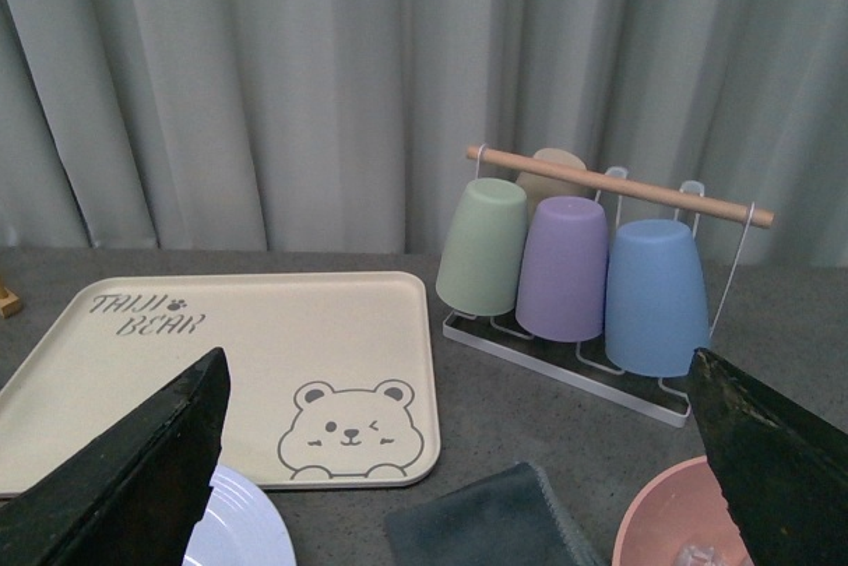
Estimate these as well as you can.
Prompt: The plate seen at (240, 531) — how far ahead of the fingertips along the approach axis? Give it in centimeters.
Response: Still 13.9 centimetres.

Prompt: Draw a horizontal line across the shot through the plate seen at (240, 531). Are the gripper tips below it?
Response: No.

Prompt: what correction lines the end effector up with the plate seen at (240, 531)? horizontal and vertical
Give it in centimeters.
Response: You'd go 11.3 centimetres to the left and 27.6 centimetres down.

